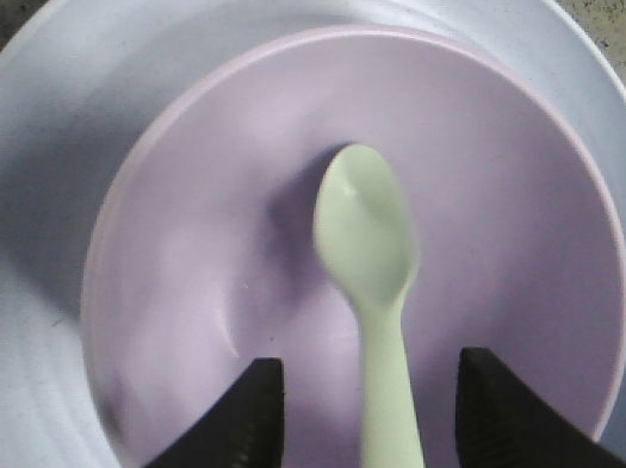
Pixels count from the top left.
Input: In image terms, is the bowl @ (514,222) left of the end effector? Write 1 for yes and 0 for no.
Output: 0
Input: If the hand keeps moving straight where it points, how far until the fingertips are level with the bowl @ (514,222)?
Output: ~5.5 cm
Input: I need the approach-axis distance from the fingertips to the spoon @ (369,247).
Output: ~4.6 cm
